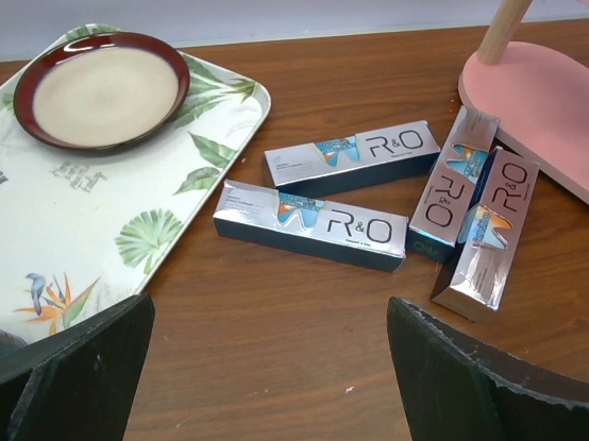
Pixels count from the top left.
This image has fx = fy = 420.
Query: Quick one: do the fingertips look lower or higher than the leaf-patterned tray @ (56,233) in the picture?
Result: The fingertips are lower in the picture.
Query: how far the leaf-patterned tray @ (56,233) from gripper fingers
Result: 0.359 meters, roughly.
